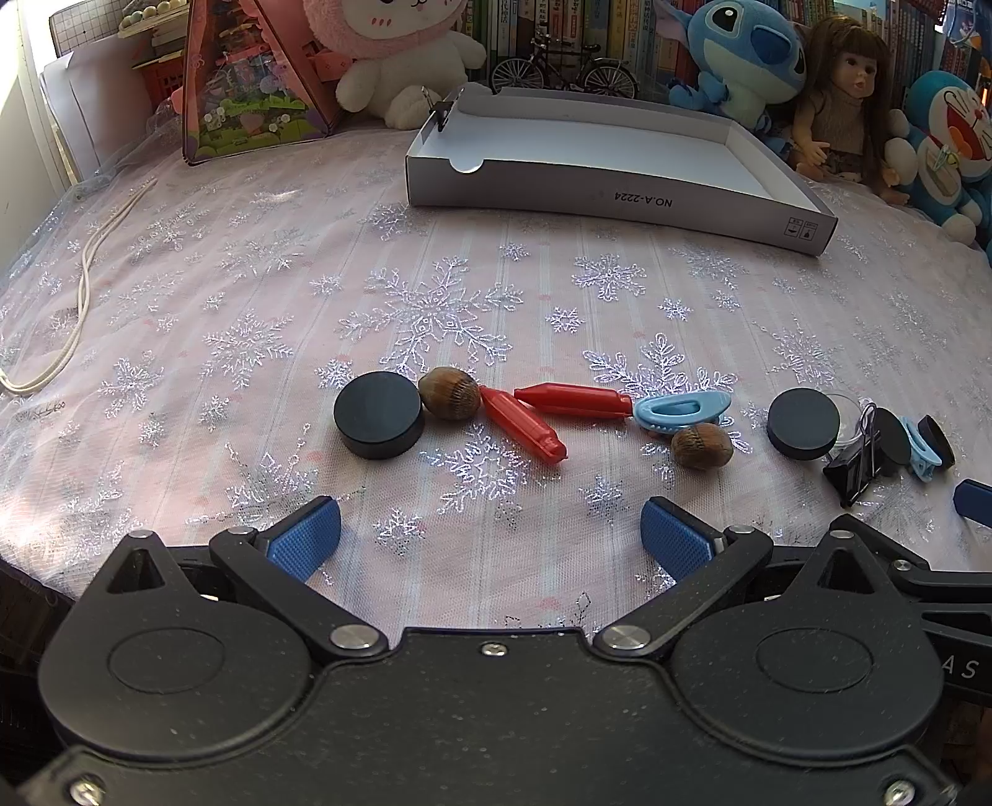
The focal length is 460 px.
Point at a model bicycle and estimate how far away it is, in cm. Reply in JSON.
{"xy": [601, 77], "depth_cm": 45.3}
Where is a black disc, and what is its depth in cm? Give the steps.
Pixel: (377, 412)
Endpoints: (335, 423), (421, 407)
Size in pixels = √((421 − 335)² + (423 − 407)²) = 87 px
Actual size ≈ 3.2 cm
Depth = focal length × actual size / size in pixels = 460 × 3.2 / 87 = 16.9 cm
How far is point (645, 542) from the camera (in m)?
0.140
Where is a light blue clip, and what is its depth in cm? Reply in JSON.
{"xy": [669, 412], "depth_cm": 17.0}
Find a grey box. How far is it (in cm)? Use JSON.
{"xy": [514, 149], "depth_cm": 34.8}
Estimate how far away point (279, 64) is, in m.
0.328
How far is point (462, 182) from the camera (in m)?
0.263
